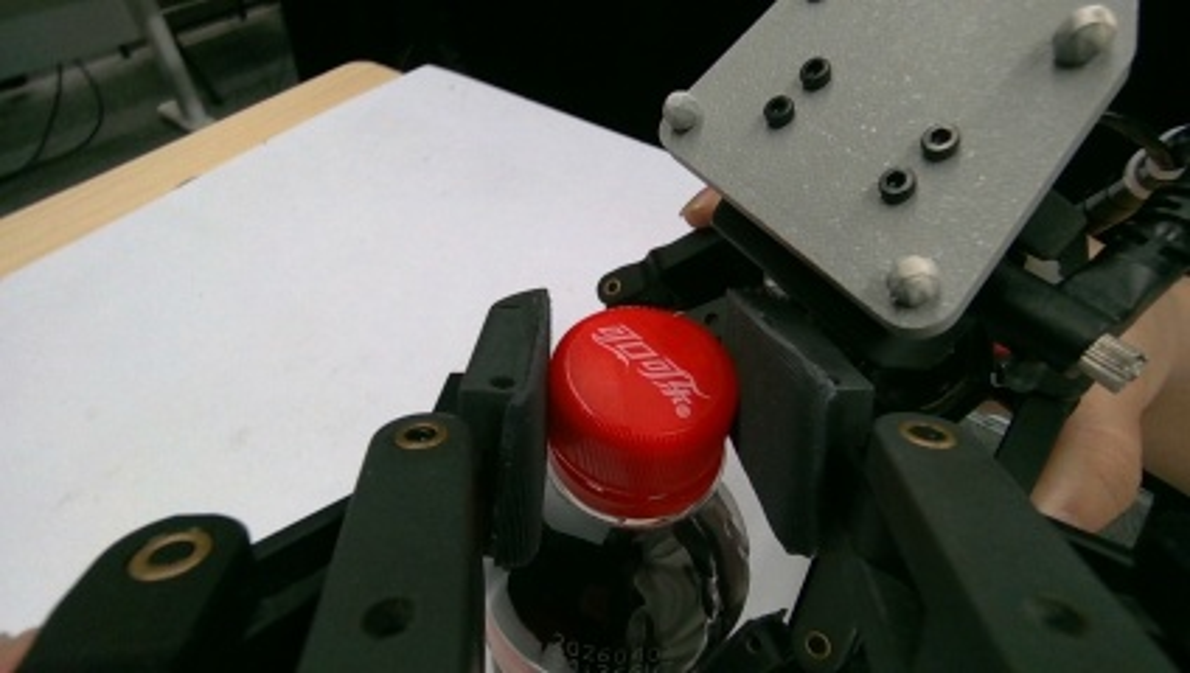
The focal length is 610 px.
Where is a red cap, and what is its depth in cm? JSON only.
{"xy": [641, 374], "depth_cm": 9.8}
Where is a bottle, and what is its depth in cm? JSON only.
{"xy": [621, 604], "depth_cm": 10.8}
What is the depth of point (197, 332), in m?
0.36
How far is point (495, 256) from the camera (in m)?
0.42
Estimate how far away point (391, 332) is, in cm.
37.3
